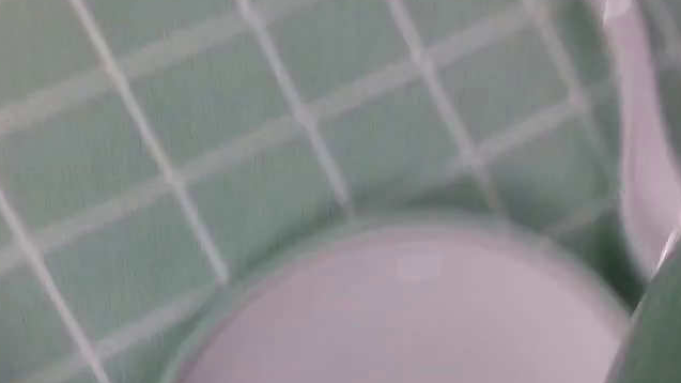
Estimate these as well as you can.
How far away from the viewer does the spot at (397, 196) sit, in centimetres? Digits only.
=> 33
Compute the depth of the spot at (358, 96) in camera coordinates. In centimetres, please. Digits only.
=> 32
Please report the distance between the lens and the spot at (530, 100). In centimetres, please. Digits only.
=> 35
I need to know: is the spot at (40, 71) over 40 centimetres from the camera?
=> nope
